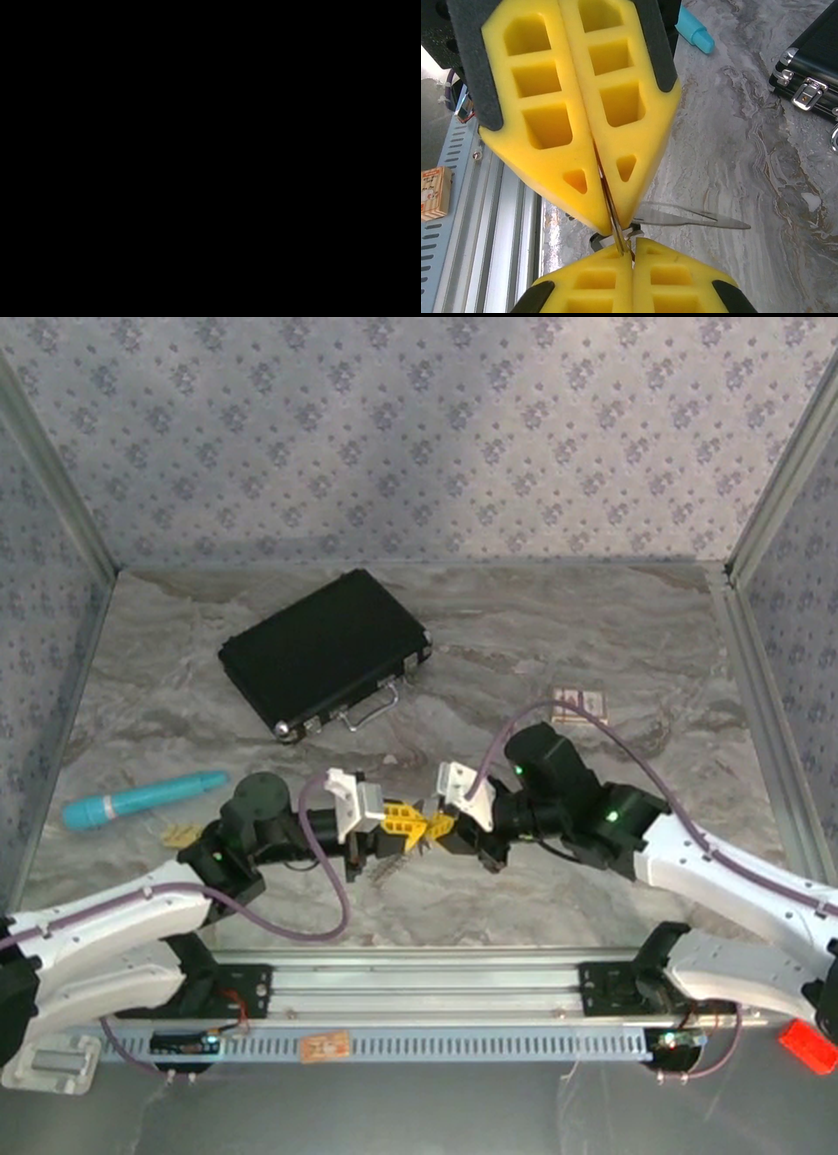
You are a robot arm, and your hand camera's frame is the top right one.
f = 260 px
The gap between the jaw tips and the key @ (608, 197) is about 3.9cm.
